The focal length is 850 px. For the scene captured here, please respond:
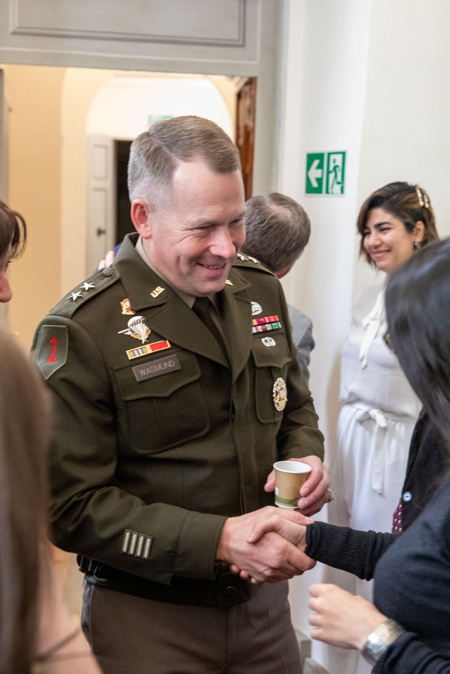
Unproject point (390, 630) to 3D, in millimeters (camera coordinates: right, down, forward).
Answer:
(234, 415, 1182)

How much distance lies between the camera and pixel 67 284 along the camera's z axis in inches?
318

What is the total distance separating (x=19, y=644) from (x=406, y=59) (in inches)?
112

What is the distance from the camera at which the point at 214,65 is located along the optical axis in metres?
3.72

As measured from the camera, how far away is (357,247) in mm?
3236

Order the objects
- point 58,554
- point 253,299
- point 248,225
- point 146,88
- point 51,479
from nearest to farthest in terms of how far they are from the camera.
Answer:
point 51,479
point 253,299
point 248,225
point 58,554
point 146,88

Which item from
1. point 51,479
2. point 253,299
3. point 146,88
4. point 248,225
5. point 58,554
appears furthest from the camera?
point 146,88

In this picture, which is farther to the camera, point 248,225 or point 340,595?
point 248,225

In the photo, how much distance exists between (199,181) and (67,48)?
2.17 m

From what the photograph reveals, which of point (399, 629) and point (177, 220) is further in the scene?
point (177, 220)

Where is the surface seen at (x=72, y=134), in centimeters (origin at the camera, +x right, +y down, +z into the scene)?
(-146, -195, 826)

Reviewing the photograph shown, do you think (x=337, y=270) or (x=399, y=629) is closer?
(x=399, y=629)

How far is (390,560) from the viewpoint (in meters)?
1.22

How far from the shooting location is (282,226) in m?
2.93

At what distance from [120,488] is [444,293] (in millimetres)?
838

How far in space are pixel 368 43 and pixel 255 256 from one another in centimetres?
90

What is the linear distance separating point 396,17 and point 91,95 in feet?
17.7

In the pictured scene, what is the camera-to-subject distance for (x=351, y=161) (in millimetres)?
3241

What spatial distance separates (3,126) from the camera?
381 cm

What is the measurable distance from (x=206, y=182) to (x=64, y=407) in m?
0.54

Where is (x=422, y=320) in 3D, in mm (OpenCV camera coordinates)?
(276, -23, 1176)

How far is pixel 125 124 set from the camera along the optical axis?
30.1 feet

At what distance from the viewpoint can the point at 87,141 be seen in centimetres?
854
